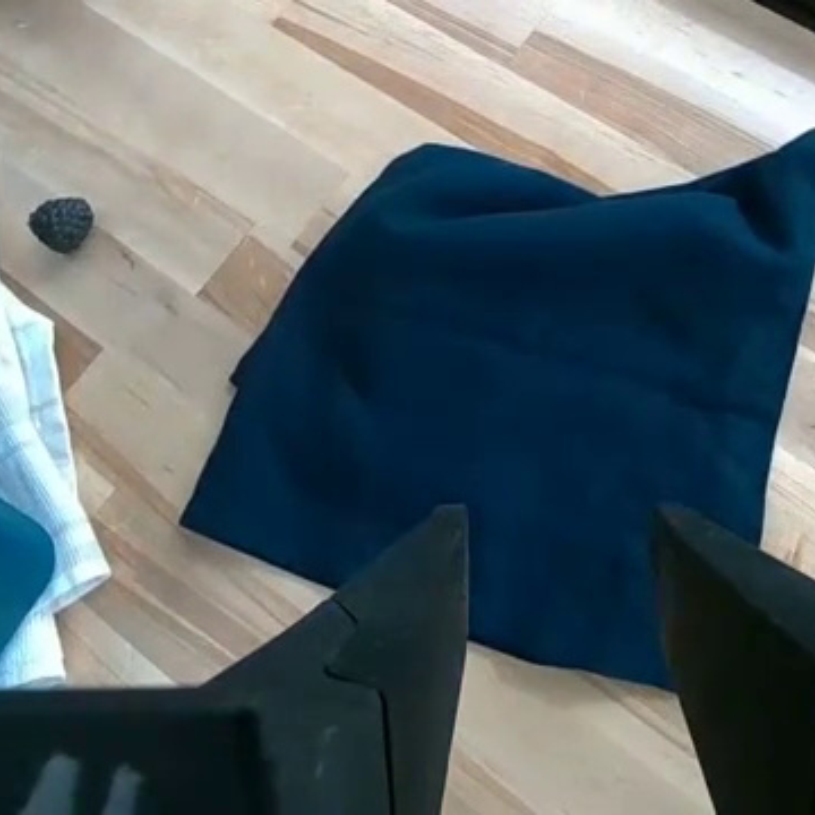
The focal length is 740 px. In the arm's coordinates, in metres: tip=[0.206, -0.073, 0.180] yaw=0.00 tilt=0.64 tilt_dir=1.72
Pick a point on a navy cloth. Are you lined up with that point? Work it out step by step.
Navy cloth: pixel (519, 374)
Spot straight below the gripper: (579, 584)
Offset right in the picture ≈ -0.023 m
Offset up in the picture ≈ 0.085 m
Picture right, in the arm's axes = (cos(yaw), sin(yaw)) = (cos(0.00), sin(0.00)) = (1.000, 0.000)
Picture up, in the arm's axes = (-sin(yaw), cos(yaw)) = (0.000, 1.000)
Move = offset right × picture right + offset up × picture up = -0.023 × (1.000, 0.000) + 0.085 × (0.000, 1.000) = (-0.023, 0.085) m
Goal = tip + move = (0.206, -0.073) + (-0.023, 0.085) = (0.183, 0.012) m
Distance to move = √((-0.023)² + 0.085²) = 0.088 m
Lined up (within 0.02 m)? 0.088 ≥ 0.02, so no
